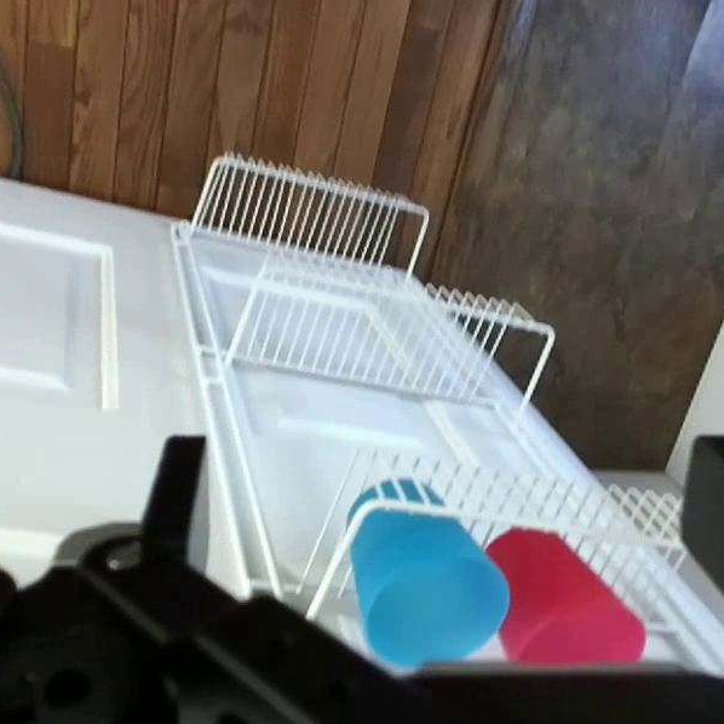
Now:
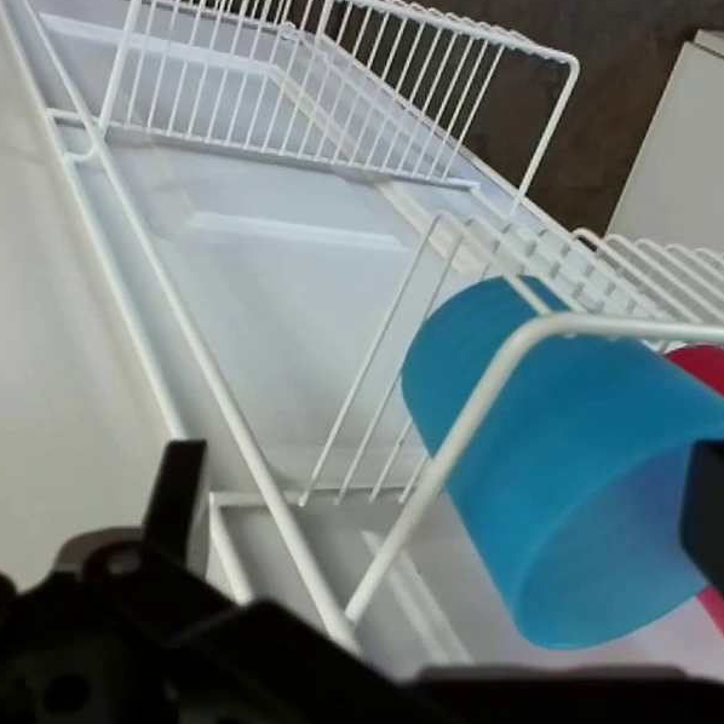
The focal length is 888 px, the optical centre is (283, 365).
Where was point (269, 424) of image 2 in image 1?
[294, 551]
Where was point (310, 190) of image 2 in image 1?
[367, 404]
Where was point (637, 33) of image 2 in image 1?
[693, 272]
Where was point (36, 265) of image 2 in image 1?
hidden
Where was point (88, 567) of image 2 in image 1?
on the gripper
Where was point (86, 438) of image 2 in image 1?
hidden
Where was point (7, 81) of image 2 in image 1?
[177, 323]
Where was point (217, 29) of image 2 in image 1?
[332, 274]
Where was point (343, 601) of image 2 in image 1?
hidden
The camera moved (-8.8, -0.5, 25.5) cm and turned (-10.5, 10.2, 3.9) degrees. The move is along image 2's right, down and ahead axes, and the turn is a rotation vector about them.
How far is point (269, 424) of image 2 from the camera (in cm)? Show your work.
In image 1: (294, 551)
Lens distortion: small
Corrected for the turn = (294, 551) rotated by (10.5, -10.2, -3.9) degrees = (143, 391)
Shift in x = 143 − 269 = -126 px
Pixels from centre = 143 − 283 = -140 px
Depth = (focal length × move right − pixels from centre × move ahead) ÷ shift = (888 × (-8.8) − (-140) × 25.5) ÷ (-126) = (-7814.4 − (-3570)) ÷ (-126) = -4244.4 ÷ (-126) = 33.7 cm
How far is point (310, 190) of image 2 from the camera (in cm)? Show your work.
In image 1: (367, 404)
Lens distortion: small
Corrected for the turn = (367, 404) rotated by (10.5, -10.2, -3.9) degrees = (205, 240)
Shift in x = 205 − 310 = -105 px
Pixels from centre = 205 − 283 = -78 px
Depth = (focal length × move right − pixels from centre × move ahead) ÷ shift = (888 × (-8.8) − (-78) × 25.5) ÷ (-105) = (-7814.4 − (-1989)) ÷ (-105) = -5825.4 ÷ (-105) = 55.5 cm
